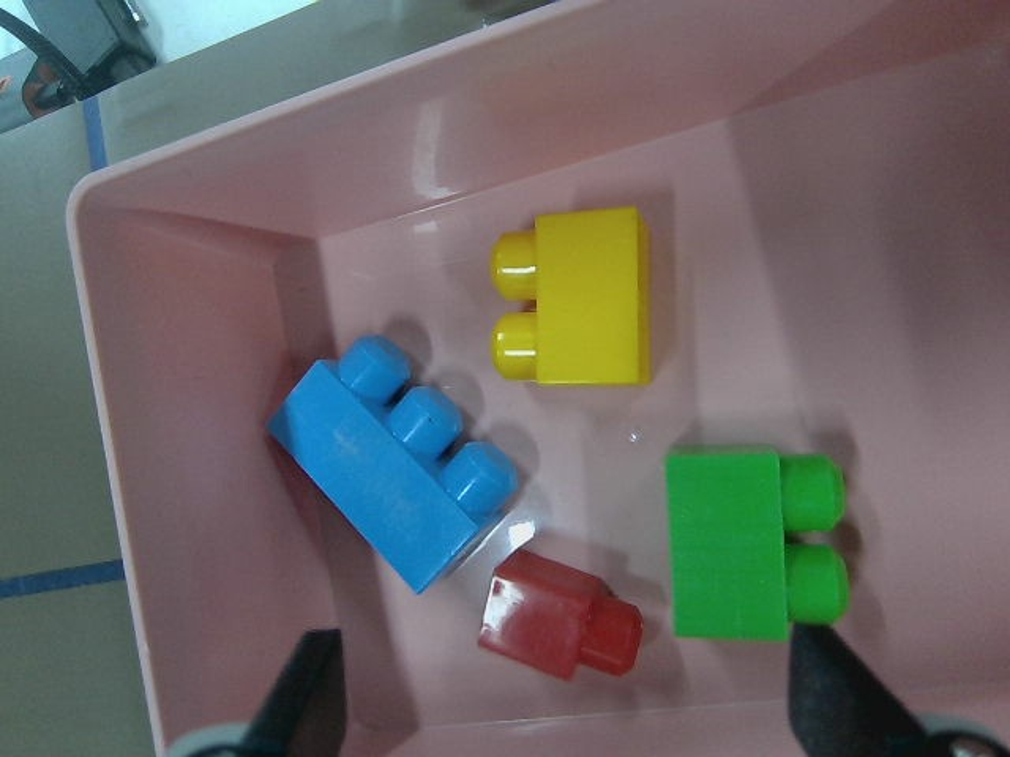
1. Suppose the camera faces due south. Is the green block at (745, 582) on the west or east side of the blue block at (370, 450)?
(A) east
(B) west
B
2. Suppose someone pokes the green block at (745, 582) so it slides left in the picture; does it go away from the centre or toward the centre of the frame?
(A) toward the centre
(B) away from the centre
A
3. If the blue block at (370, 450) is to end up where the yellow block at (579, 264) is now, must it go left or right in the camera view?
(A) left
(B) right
B
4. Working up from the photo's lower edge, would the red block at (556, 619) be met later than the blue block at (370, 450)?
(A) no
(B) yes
A
